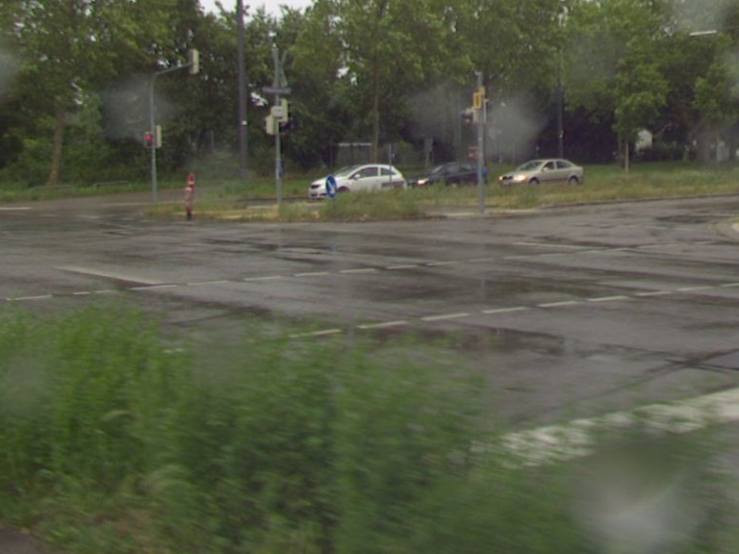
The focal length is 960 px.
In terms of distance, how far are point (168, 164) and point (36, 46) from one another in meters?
10.1

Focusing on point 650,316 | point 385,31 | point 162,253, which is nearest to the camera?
point 650,316

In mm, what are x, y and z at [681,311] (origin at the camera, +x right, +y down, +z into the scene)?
(3118, 340, 9383)

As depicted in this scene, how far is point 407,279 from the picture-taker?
41.1 ft

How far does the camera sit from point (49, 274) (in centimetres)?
1381

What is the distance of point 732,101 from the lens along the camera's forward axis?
4577 cm

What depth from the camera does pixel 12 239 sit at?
20610mm

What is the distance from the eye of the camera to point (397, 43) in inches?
1770

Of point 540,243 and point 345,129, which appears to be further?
point 345,129

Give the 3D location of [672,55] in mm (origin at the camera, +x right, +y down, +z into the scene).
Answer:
(20020, -14157, 60812)

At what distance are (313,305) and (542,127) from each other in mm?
60514

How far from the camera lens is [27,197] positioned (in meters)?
43.2

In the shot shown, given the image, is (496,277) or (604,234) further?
(604,234)

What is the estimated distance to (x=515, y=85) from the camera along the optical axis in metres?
56.9

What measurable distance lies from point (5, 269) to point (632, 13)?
50.7 metres

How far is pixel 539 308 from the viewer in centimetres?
992

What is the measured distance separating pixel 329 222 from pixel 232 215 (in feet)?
14.8

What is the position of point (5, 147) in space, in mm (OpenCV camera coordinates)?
(-22410, -7947, 62011)

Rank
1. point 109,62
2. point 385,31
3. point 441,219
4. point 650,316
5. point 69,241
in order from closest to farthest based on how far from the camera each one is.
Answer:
point 650,316, point 69,241, point 441,219, point 385,31, point 109,62

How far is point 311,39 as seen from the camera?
48.2 m

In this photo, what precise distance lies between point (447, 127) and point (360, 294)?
5389 cm

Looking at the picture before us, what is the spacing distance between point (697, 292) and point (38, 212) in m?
29.8

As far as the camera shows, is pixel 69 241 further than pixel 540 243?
Yes
